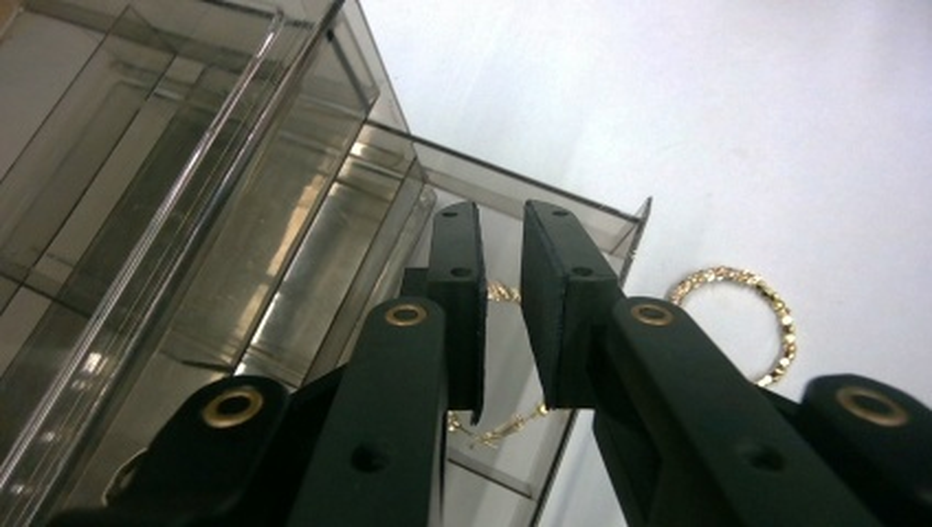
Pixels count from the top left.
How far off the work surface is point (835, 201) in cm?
Point (835, 201) is 0.0cm above the work surface.
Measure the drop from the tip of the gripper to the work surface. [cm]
The tool tip's height over the work surface is 7.6cm.
